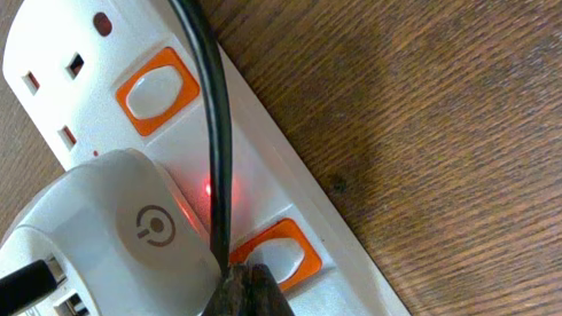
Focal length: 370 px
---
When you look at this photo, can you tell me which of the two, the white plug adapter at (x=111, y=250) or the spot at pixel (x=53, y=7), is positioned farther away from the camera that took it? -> The spot at pixel (x=53, y=7).
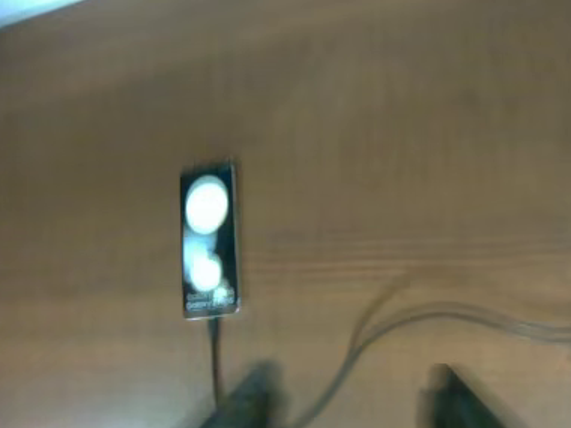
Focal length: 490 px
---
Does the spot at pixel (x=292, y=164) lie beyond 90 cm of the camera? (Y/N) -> N.
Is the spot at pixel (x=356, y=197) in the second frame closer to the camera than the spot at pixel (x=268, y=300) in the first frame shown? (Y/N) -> N.
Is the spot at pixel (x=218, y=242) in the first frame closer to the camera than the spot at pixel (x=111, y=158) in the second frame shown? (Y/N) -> Y.
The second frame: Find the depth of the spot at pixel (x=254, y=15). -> 58.9 cm.
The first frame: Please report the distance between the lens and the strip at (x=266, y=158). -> 9.5 cm.
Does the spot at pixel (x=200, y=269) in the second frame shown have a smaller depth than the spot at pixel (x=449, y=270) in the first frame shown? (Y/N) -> N.
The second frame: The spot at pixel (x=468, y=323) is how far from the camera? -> 41.1 cm.
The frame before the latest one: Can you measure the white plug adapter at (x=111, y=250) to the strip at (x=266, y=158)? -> 4.2 cm.
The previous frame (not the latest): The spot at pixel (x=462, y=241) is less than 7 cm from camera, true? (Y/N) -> N.
